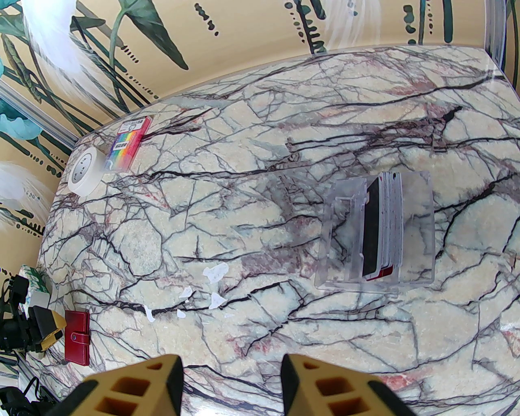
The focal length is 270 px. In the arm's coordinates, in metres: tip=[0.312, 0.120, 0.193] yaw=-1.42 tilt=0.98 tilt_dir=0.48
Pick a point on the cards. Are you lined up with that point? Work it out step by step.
Cards: at (372, 227)
Where the gripper would land, going straight down: (321, 328)
Gap right in the image: about 0.063 m
Gap up in the image: about 0.079 m
Image right, in the arm's axes = (cos(yaw), sin(yaw)) = (cos(-1.42), sin(-1.42)) = (0.150, -0.989)
Image up, in the arm's axes = (-sin(yaw), cos(yaw)) = (0.989, 0.150)
Move = gap right * image right + gap up * image up = 0.063 * (0.150, -0.989) + 0.079 * (0.989, 0.150) = (0.088, -0.050) m
Goal = tip + move = (0.312, 0.120) + (0.088, -0.050) = (0.400, 0.070) m
Length of the move = sqrt(0.088^2 + (-0.050)^2) = 0.101 m
Lined up (within 0.02 m)? 0.101 >= 0.02, so no
